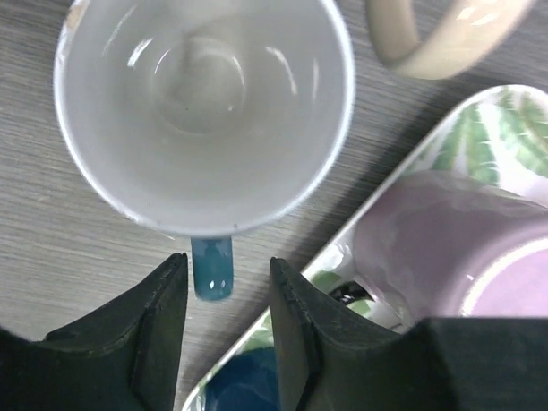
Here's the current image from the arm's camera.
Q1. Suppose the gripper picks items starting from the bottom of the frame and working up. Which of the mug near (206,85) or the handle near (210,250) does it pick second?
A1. the mug

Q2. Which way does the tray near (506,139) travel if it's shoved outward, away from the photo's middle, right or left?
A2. right

